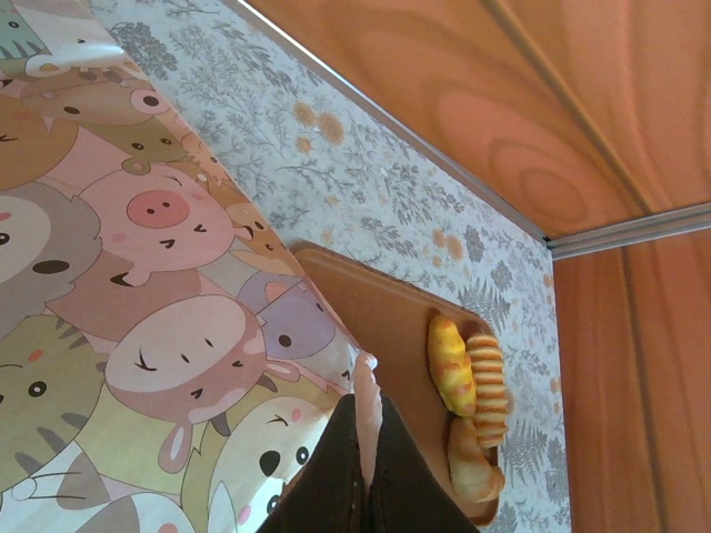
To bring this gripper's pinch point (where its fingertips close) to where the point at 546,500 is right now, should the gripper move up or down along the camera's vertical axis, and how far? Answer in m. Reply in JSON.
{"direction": "down", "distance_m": 0.341}

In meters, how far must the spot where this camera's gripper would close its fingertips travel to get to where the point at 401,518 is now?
0.044

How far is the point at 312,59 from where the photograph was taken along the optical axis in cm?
52.7

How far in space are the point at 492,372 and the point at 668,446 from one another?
1.286 feet

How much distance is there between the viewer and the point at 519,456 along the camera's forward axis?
65.5 centimetres

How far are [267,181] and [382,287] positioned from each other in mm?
181

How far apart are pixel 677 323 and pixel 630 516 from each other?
336 mm

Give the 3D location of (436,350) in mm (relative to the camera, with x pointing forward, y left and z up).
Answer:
(532, -98, -104)

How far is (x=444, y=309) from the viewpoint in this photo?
1.938ft

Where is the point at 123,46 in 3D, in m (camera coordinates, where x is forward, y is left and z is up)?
(0.358, 0.194, 0.184)

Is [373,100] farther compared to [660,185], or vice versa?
[660,185]

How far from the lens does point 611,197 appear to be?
2.586ft

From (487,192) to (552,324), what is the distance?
29.1cm

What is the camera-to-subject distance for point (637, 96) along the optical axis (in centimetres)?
56.9

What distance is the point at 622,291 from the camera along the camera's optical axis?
2.740ft

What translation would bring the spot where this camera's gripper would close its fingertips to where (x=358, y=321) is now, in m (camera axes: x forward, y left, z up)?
(0.378, -0.001, -0.028)

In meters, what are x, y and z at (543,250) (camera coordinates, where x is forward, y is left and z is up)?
(0.879, -0.382, 0.031)

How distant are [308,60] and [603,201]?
605 millimetres

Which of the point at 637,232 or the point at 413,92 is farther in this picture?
the point at 637,232

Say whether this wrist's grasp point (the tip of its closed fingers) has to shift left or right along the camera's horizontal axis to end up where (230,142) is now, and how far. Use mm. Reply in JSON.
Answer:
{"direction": "left", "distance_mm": 122}

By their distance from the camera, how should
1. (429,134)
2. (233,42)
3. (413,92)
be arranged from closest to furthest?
(233,42) → (413,92) → (429,134)

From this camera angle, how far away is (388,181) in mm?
571

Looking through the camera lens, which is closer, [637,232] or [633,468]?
[633,468]

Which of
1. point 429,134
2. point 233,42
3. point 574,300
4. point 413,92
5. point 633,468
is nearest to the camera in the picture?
point 233,42

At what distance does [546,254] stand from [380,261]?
0.506 metres

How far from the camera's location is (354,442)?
0.070 m

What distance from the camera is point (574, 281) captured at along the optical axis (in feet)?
2.978
